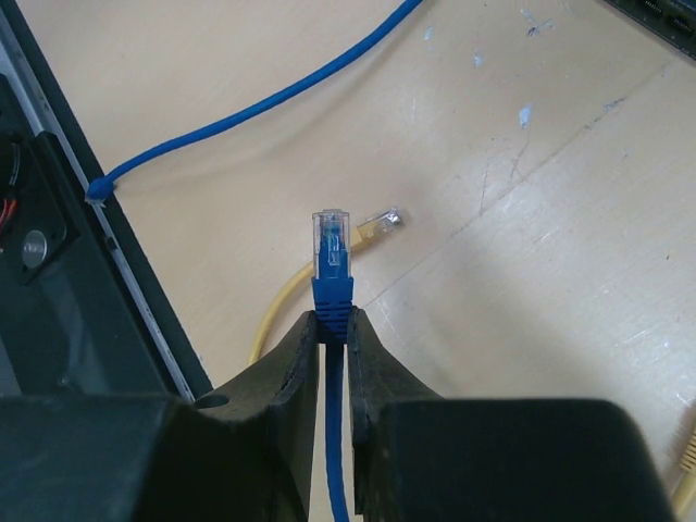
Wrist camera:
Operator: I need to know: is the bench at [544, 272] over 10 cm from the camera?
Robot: Yep.
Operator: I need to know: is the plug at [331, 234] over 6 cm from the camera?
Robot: Yep.
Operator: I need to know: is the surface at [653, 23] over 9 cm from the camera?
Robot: Yep.
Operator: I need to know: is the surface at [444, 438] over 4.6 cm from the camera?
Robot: Nope.
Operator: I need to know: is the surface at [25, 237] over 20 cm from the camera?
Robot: Yep.
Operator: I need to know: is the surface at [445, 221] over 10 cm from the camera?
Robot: Yep.
